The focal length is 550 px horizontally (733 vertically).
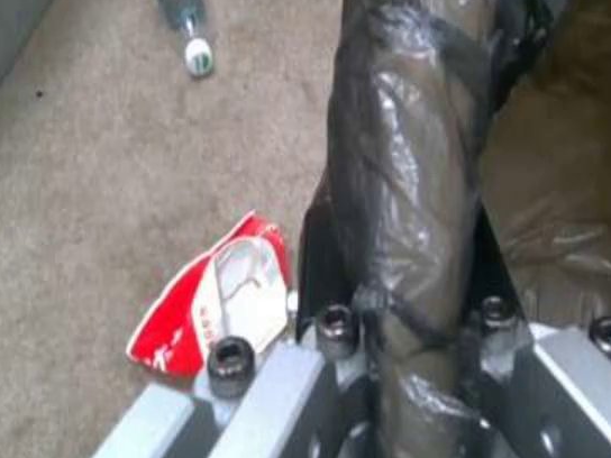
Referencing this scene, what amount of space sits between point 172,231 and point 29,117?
232 millimetres

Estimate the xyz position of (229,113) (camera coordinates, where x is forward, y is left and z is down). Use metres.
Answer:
(0.722, 0.099, -0.113)

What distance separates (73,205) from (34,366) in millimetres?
149

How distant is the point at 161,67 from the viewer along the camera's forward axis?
767mm

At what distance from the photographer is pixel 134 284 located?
0.583 m

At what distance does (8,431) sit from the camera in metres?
0.500

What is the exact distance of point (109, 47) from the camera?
0.782 metres

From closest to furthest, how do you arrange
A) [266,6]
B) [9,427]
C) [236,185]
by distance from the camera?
1. [9,427]
2. [236,185]
3. [266,6]

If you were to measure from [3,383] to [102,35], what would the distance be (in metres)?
0.420

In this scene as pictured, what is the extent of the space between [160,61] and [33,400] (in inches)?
15.37

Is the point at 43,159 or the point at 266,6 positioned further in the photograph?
the point at 266,6

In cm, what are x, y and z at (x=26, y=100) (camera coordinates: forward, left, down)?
(70.5, 35.1, -12.2)

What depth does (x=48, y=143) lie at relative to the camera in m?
0.673

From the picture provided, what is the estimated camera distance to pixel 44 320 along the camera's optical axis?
1.818 feet

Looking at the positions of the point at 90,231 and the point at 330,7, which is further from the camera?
the point at 330,7

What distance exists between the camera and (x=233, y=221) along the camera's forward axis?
0.631m

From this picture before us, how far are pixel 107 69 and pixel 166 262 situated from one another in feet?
0.890

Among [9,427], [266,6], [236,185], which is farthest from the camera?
[266,6]

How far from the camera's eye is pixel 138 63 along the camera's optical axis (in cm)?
76.8

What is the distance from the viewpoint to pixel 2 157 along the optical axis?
65.4 cm

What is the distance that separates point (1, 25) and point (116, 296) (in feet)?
0.882

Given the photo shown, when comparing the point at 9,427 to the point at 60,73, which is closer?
the point at 9,427

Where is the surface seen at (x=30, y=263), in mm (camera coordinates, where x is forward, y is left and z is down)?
(584, 281, 25)
